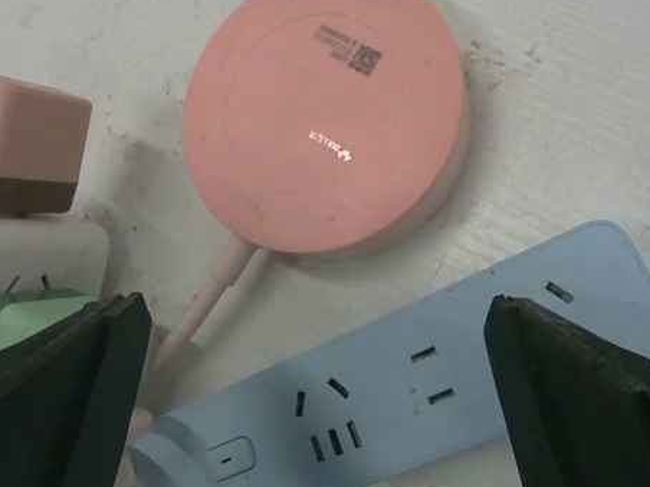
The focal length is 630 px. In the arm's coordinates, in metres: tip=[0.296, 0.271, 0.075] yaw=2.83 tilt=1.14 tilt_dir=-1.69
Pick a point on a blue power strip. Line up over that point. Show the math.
Blue power strip: at (376, 404)
Spot straight below the gripper: (373, 323)
Offset right in the picture ≈ 0.000 m
Offset up in the picture ≈ -0.024 m
Picture right, in the arm's axes = (cos(yaw), sin(yaw)) = (cos(2.83), sin(2.83)) = (-0.952, 0.307)
Picture up, in the arm's axes = (-sin(yaw), cos(yaw)) = (-0.307, -0.952)
Move = offset right × picture right + offset up × picture up = 0.000 × (-0.952, 0.307) + (-0.024) × (-0.307, -0.952) = (0.007, 0.023) m
New position = tip + move = (0.296, 0.271) + (0.007, 0.023) = (0.303, 0.294) m
Distance to move = √(0.007² + 0.023²) = 0.024 m
Lined up before moving (within 0.02 m)? 0.024 ≥ 0.02, so no
